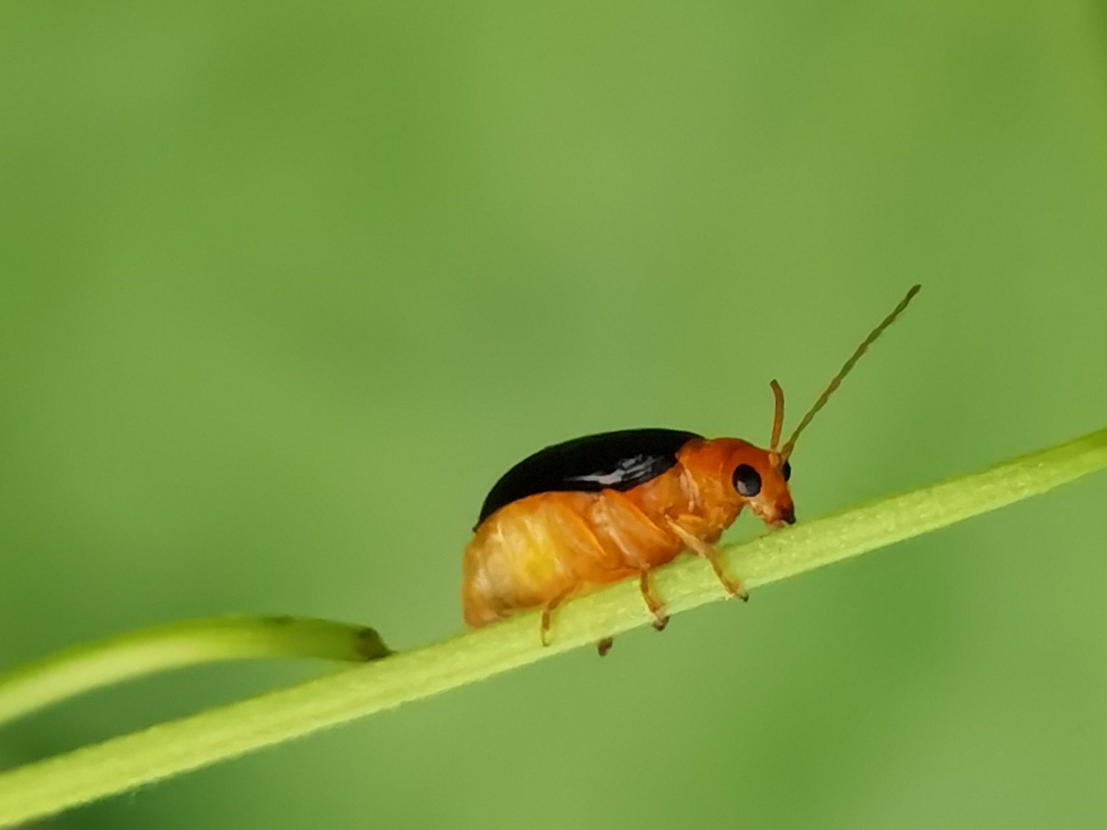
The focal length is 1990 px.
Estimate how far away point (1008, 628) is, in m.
0.05
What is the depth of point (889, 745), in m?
0.05
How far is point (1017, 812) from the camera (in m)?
0.05
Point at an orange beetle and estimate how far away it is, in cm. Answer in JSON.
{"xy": [624, 510], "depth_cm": 3.9}
